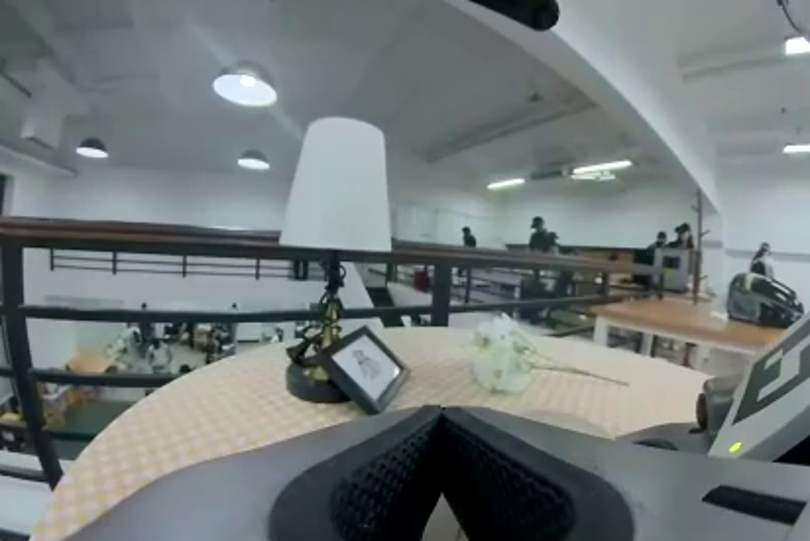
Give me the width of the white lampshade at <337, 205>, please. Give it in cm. Something like 11.8 cm.
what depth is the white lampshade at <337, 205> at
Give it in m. Approximately 0.343 m.
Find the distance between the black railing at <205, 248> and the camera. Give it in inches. Maybe 24.6 in.
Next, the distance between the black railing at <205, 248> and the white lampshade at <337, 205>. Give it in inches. approx 20.8 in
